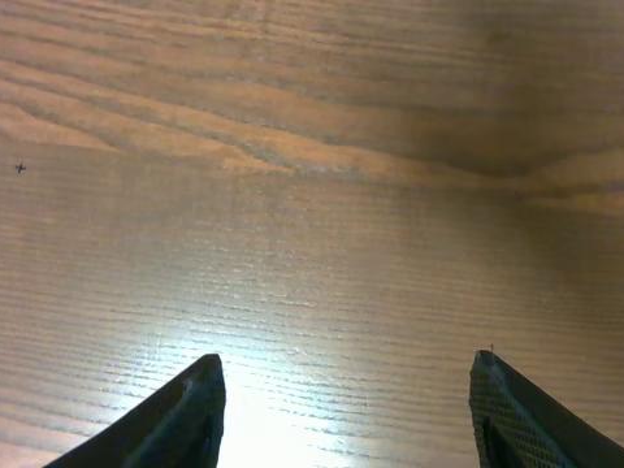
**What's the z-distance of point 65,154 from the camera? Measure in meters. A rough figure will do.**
0.26

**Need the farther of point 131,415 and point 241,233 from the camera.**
point 241,233

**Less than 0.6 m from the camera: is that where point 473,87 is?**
yep

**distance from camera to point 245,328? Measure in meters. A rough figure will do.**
0.25

